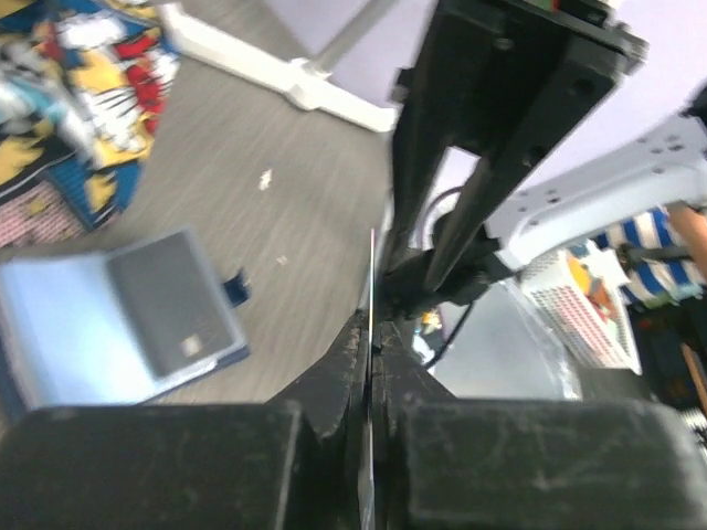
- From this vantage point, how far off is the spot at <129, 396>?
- It's about 11.4 inches away.
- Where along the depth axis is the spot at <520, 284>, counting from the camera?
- Roughly 35.7 inches from the viewpoint.
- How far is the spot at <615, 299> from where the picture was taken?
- Maybe 42.4 inches.
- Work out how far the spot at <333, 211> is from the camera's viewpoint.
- Roughly 21.5 inches.
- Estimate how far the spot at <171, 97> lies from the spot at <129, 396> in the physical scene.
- Looks like 10.6 inches.
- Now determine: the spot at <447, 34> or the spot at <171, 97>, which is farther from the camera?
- The spot at <171, 97>, by depth.
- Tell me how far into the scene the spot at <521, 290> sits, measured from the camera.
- It's 35.2 inches away.
